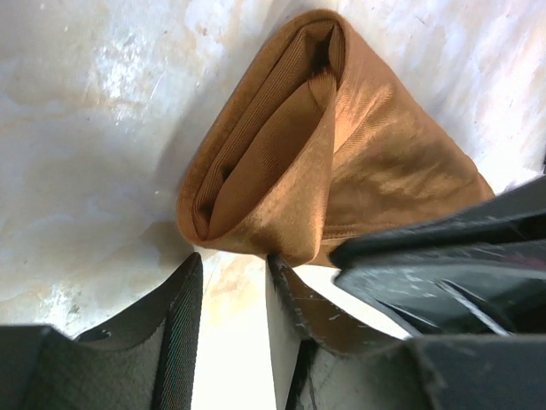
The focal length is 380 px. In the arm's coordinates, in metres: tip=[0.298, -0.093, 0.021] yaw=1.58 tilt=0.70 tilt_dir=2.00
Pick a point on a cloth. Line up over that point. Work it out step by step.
Cloth: at (327, 164)
Going straight down, the gripper lands at: (216, 248)
Offset right in the picture ≈ 0.025 m
Offset up in the picture ≈ 0.043 m
Picture right, in the arm's axes = (cos(yaw), sin(yaw)) = (cos(1.58), sin(1.58)) = (-0.009, 1.000)
Picture up, in the arm's axes = (-sin(yaw), cos(yaw)) = (-1.000, -0.009)
Move = offset right × picture right + offset up × picture up = 0.025 × (-0.009, 1.000) + 0.043 × (-1.000, -0.009) = (-0.043, 0.025) m
Target = tip + move = (0.298, -0.093) + (-0.043, 0.025) = (0.255, -0.068) m
Length of the move = √((-0.043)² + 0.025²) = 0.050 m
Lined up already (within 0.02 m)? 0.050 ≥ 0.02, so no
